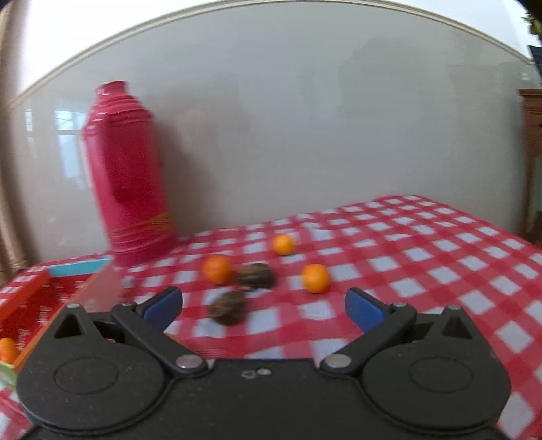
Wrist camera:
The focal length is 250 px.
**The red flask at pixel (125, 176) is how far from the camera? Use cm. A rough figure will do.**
38 centimetres.

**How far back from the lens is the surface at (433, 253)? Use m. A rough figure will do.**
0.29 metres.

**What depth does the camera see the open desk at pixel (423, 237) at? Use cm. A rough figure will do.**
34 centimetres.

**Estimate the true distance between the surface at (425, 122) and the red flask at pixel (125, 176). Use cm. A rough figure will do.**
70 centimetres.

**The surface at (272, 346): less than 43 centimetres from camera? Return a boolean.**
True

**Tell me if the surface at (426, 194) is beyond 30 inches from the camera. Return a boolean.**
False

